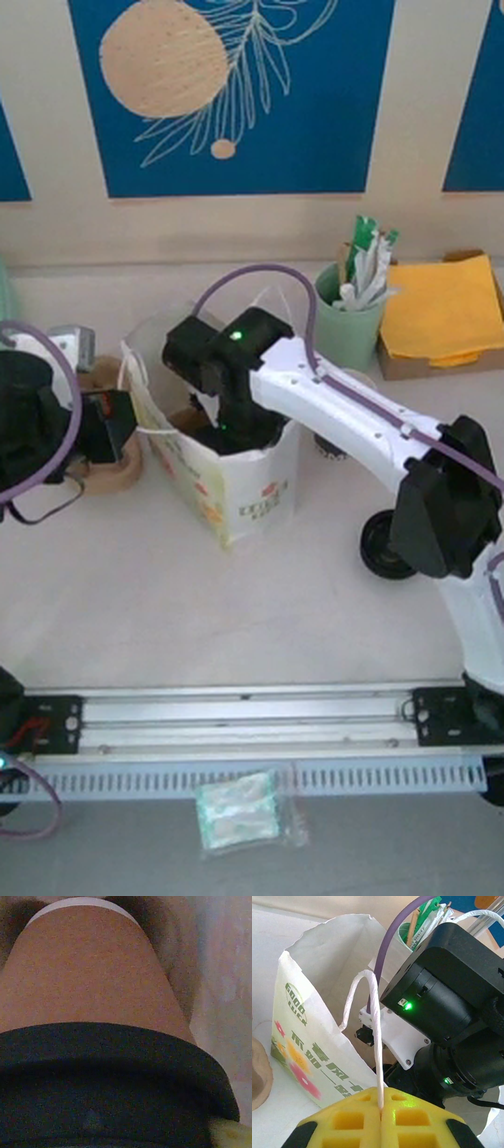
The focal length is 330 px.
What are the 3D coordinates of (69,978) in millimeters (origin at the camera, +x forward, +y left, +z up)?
(91, 16, 12)

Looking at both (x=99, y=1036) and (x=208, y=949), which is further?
(x=208, y=949)

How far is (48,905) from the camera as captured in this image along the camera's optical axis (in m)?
0.138

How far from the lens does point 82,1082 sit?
0.224ft

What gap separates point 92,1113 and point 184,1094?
0.081 ft

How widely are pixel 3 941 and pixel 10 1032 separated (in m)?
0.094

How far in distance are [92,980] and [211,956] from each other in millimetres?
123

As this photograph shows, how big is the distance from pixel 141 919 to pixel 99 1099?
10.9cm

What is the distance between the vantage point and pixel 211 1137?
8.8 cm

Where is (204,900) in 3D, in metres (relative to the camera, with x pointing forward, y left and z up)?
(0.181, -0.041, 0.064)

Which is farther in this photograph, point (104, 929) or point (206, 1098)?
point (104, 929)

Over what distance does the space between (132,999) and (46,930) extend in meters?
0.048

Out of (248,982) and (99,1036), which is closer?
(99,1036)

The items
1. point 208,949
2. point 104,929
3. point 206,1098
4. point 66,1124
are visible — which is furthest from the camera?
point 208,949

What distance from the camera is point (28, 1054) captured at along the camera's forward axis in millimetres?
67

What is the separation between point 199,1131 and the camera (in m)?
0.078

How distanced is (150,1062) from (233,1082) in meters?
0.187

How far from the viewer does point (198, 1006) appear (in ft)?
0.694

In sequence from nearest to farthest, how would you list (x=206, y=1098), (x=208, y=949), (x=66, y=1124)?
(x=66, y=1124), (x=206, y=1098), (x=208, y=949)

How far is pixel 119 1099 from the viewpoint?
0.068 meters

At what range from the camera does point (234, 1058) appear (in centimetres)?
23.2

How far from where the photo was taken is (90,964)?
97mm

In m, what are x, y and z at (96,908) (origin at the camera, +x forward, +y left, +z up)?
(0.128, 0.012, 0.044)
